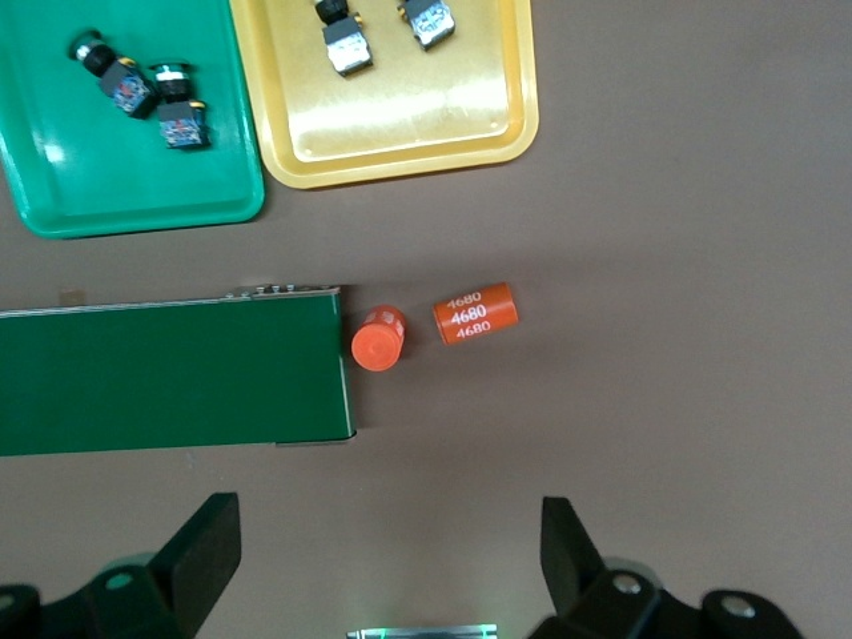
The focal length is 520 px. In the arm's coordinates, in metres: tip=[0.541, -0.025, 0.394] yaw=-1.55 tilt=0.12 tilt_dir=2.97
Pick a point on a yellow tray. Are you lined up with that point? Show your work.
Yellow tray: pixel (457, 105)
Going straight down, the gripper lands at: (424, 289)
Offset right in the image: about 0.035 m
Offset up in the image: about 0.183 m
Image right, in the arm's axes = (cos(yaw), sin(yaw)) = (cos(-1.55), sin(-1.55)) = (0.021, -1.000)
Image up, in the arm's axes = (-sin(yaw), cos(yaw)) = (1.000, 0.021)
Move = offset right * image right + offset up * image up = 0.035 * (0.021, -1.000) + 0.183 * (1.000, 0.021) = (0.184, -0.031) m
Target = tip + move = (0.541, -0.025) + (0.184, -0.031) = (0.725, -0.056) m
Distance to move = sqrt(0.184^2 + (-0.031)^2) = 0.187 m
Lined up (within 0.02 m)? 0.187 >= 0.02, so no
